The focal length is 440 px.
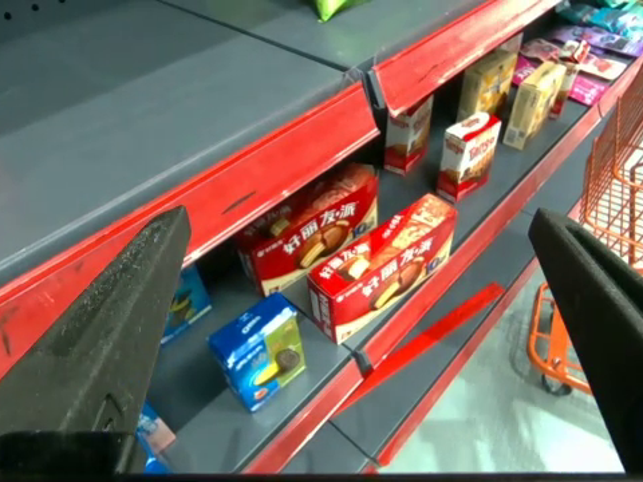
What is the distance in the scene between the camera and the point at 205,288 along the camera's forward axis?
2.257 ft

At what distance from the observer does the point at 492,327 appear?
3.640 ft

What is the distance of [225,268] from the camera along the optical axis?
0.707 metres

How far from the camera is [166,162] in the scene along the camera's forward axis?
0.249m

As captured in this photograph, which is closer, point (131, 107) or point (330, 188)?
point (131, 107)

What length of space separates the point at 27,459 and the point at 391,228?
578 mm

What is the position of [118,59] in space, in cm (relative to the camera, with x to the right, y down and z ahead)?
(-15.8, -14.0, 34.6)

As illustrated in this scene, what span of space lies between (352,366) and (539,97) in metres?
0.598

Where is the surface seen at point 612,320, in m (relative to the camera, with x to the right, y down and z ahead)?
(0.060, 0.016, 0.091)

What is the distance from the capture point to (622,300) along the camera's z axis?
91 millimetres

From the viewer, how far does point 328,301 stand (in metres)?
0.566

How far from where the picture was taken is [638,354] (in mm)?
83

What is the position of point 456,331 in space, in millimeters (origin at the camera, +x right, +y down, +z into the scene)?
(320, 218, 1063)

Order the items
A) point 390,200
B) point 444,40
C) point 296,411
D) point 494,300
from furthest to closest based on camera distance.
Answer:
point 494,300 → point 390,200 → point 296,411 → point 444,40

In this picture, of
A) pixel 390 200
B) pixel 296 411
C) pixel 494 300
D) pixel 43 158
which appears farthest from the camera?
pixel 494 300

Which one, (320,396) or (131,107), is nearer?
(131,107)

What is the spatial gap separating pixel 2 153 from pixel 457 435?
1019 millimetres

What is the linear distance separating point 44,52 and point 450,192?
63.6 centimetres

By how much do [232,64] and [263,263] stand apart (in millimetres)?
344

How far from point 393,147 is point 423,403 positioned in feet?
1.840

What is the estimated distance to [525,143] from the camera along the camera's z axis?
90.4cm

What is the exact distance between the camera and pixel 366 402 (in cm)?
95.7

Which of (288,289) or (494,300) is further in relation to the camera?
(494,300)
